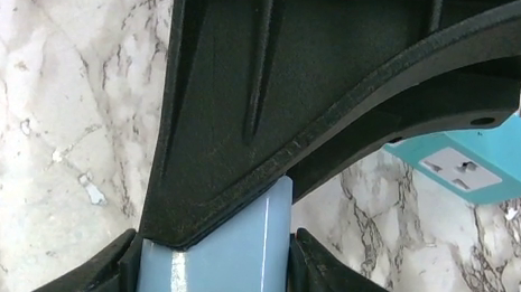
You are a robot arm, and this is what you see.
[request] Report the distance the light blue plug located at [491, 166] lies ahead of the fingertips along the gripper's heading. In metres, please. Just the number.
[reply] 0.065
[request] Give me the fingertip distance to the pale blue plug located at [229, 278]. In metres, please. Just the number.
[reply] 0.032
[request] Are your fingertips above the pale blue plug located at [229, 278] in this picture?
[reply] yes
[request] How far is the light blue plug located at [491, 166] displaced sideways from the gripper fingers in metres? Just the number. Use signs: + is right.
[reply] 0.134
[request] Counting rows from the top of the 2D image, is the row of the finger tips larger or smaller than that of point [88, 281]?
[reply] smaller
